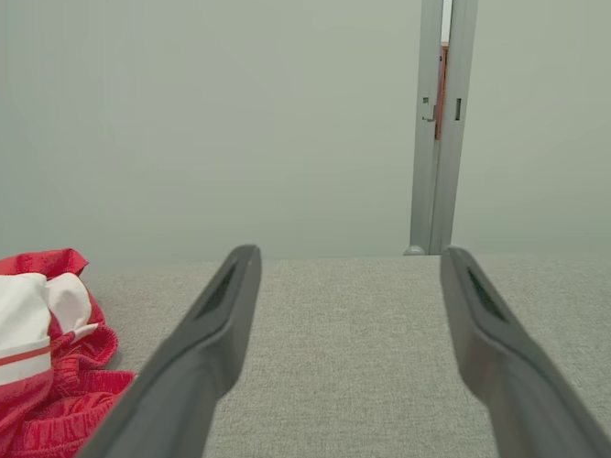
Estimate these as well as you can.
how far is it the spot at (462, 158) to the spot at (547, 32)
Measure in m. 0.221 m
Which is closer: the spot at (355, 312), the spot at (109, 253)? the spot at (355, 312)
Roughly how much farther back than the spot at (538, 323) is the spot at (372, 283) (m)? 0.083 m
